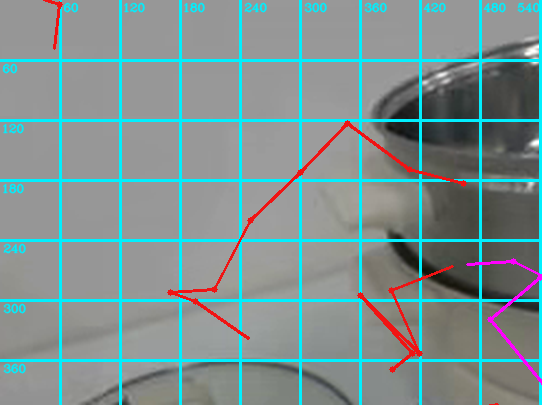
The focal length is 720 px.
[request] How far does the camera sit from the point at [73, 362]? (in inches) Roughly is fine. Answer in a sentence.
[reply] I'd say 27 inches.
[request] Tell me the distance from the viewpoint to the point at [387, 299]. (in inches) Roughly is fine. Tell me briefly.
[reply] Maybe 16 inches.
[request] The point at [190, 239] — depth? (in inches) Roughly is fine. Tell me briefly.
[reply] Roughly 28 inches.
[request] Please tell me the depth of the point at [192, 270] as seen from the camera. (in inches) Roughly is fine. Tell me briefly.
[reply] About 29 inches from the camera.
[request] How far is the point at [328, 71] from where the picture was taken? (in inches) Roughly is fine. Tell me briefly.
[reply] Looks like 27 inches.
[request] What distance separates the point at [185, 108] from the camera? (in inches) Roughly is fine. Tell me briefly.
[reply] About 27 inches from the camera.
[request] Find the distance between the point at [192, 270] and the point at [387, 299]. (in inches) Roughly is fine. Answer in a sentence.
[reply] My estimate is 14 inches.
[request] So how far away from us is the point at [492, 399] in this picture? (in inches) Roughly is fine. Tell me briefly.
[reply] Somewhere near 15 inches.
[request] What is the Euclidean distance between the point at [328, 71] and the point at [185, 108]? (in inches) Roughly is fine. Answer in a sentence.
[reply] It's about 5 inches.
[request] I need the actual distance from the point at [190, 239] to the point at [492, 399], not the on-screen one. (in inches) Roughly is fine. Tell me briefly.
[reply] Best guess: 16 inches.
